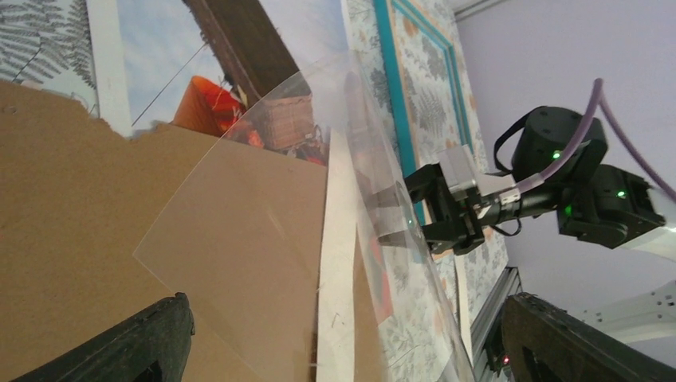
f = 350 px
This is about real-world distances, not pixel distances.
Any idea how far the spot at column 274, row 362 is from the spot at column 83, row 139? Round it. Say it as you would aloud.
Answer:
Nineteen centimetres.
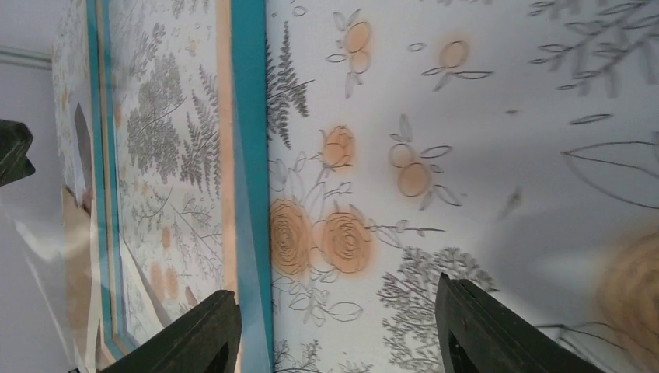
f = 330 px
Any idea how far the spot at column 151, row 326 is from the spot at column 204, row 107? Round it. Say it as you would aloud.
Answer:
Twenty-four centimetres.
